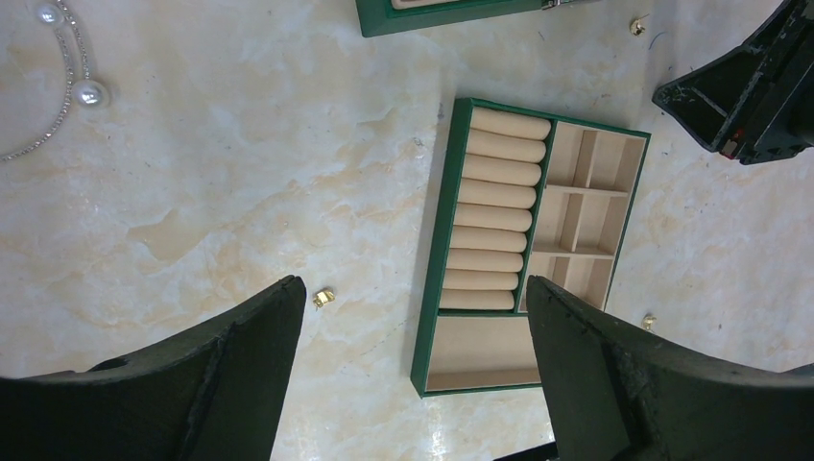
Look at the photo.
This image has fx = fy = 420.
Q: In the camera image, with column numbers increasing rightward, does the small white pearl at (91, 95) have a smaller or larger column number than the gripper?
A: smaller
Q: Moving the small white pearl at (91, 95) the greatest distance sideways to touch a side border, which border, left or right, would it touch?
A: right
